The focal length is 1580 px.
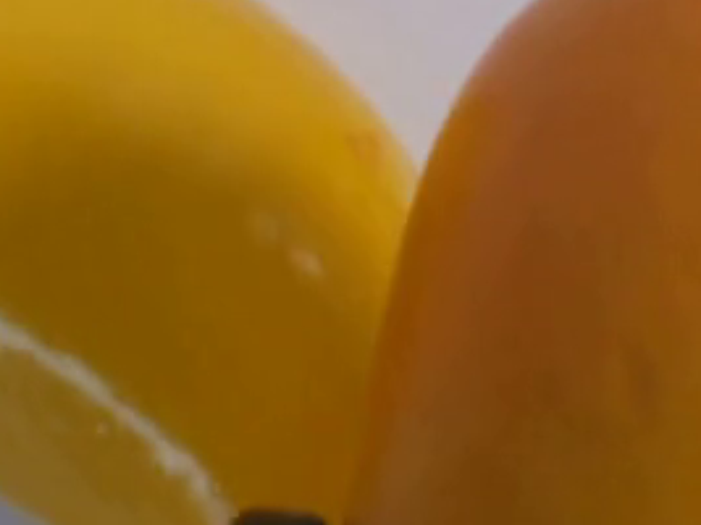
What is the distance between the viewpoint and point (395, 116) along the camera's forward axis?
212 mm

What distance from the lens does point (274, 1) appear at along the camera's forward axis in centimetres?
21.2

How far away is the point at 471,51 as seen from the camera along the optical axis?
0.211m

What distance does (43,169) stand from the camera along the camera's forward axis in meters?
0.151

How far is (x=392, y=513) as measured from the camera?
96mm

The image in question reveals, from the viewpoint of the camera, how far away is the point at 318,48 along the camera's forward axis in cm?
21.2

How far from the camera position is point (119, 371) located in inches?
5.92

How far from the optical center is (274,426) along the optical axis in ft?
0.505

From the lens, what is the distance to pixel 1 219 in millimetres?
150

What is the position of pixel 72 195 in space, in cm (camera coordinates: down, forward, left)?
(-0.7, 15.1, 2.7)
